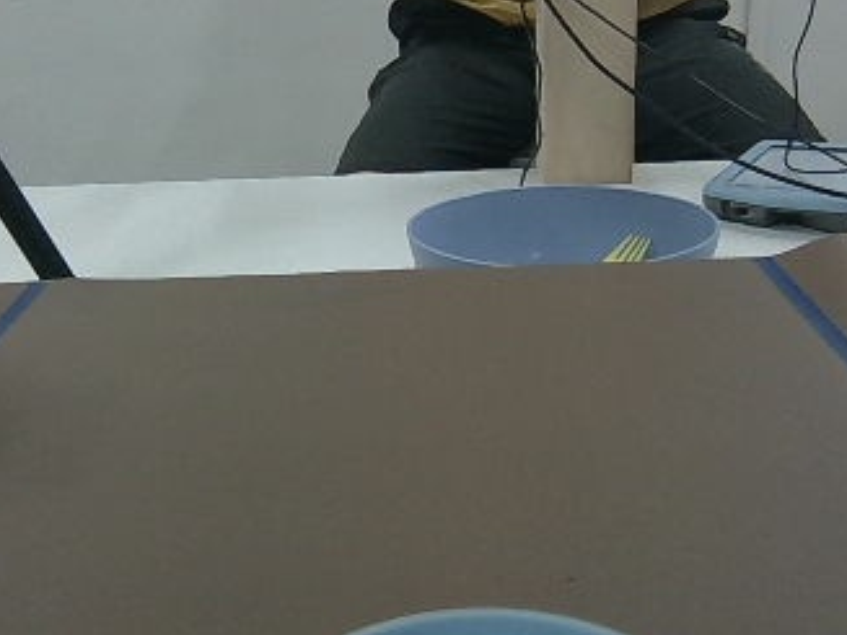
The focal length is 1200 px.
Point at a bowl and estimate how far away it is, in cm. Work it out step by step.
Position in the image: (540, 226)
Opposite edges: (407, 230), (713, 219)
Size in the image = √((713 − 407)² + (230 − 219)²) = 306 px
Physical size ≈ 19.7 cm
Depth = focal length × physical size ÷ size in the image = 1200 × 19.7 ÷ 306 = 77.3 cm
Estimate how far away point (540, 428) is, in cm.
47.0
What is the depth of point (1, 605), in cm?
36.9
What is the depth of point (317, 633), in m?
0.35
